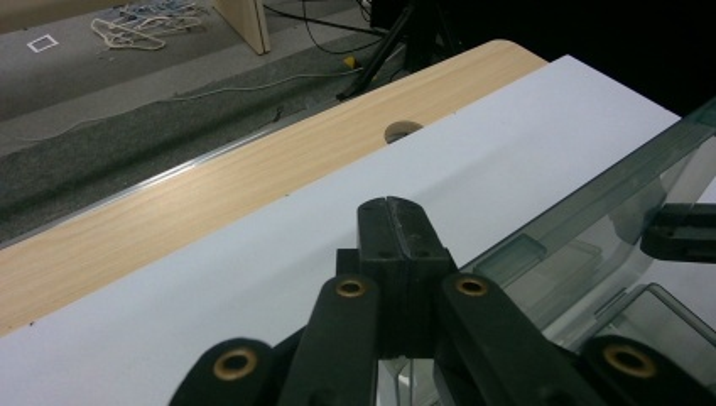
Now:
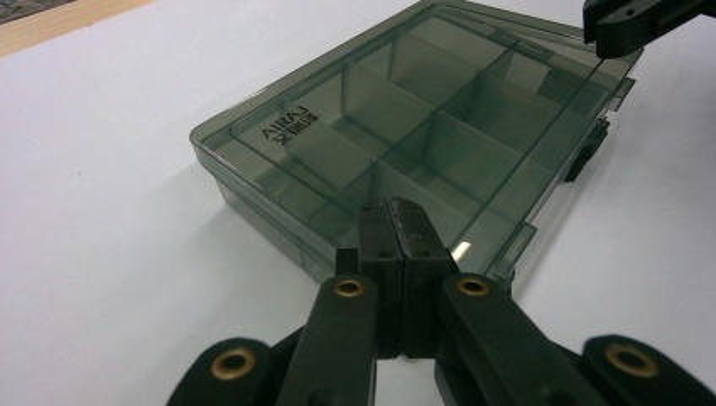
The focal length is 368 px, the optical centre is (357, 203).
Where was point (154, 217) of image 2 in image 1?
out of view
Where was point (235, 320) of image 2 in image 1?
out of view
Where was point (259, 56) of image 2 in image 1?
hidden
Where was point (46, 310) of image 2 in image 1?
out of view
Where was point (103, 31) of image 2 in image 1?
[297, 205]
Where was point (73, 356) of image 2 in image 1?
out of view
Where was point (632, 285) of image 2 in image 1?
out of view
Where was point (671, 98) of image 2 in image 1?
out of view
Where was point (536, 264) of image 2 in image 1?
out of view
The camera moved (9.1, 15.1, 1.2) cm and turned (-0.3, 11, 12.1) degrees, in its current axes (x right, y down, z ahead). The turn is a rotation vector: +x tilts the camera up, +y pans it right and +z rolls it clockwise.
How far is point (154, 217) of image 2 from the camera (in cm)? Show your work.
In image 1: out of view, so can't triangulate
Estimated depth: about 18.5 cm
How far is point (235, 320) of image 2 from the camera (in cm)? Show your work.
In image 1: out of view, so can't triangulate
Estimated depth: about 15.7 cm
